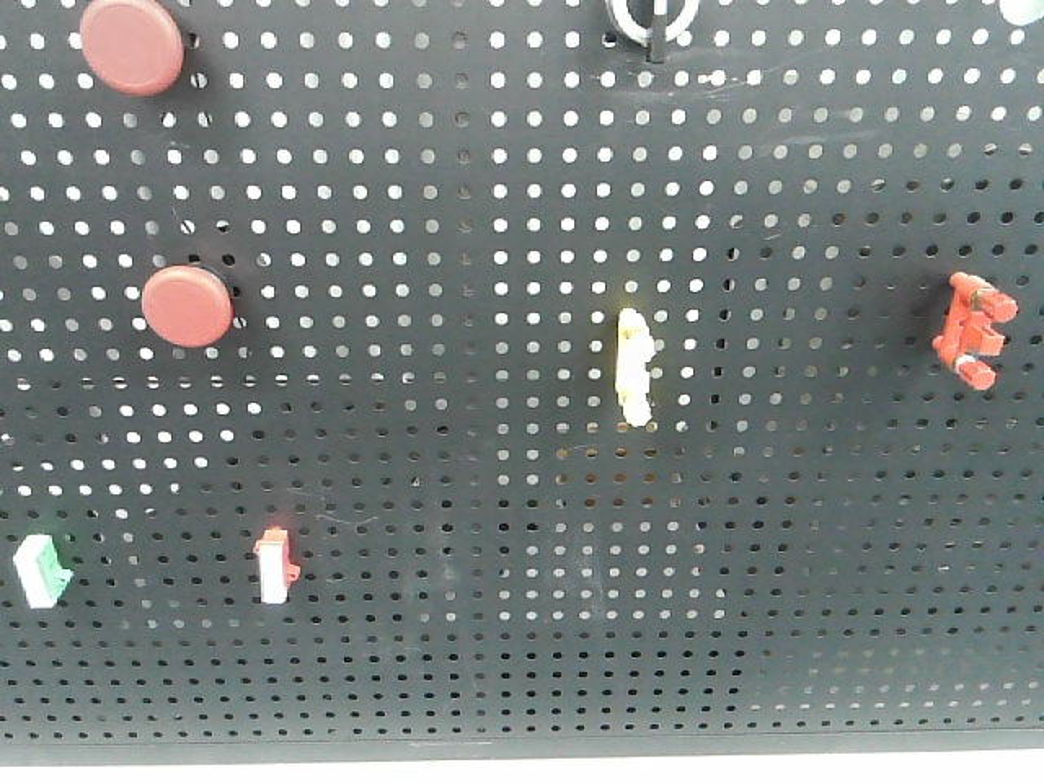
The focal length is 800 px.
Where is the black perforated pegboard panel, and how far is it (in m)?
(376, 374), 0.405 m
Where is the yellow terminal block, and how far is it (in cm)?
(633, 379), 36.7 cm
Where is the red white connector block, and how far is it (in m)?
(278, 570), 0.438 m
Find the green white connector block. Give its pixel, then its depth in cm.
(43, 575), 43.1 cm
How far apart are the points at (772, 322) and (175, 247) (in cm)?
28.9
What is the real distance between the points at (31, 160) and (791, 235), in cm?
34.6
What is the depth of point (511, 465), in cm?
43.2
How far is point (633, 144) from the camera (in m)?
0.36
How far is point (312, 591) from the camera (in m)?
0.47
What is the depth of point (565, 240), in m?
0.38
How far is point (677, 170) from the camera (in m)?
0.36
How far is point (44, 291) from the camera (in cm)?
37.9
